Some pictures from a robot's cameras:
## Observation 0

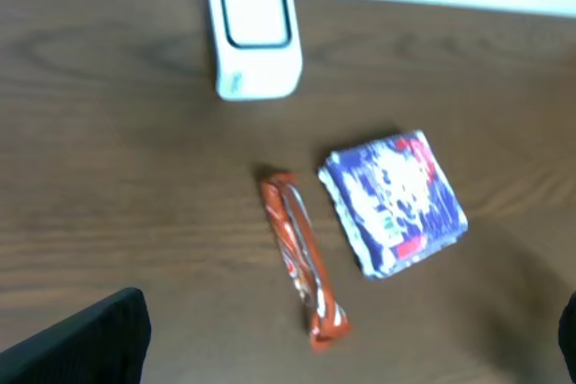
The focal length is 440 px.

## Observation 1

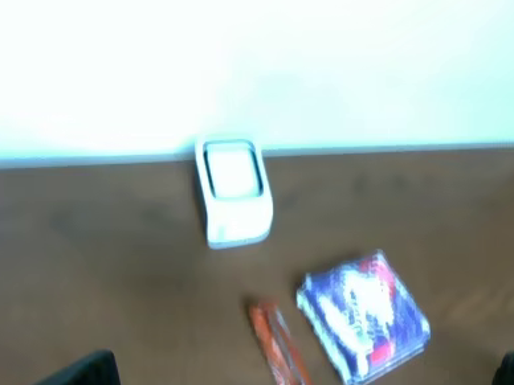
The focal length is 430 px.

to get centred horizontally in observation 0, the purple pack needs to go left.
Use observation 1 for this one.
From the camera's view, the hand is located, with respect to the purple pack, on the left.
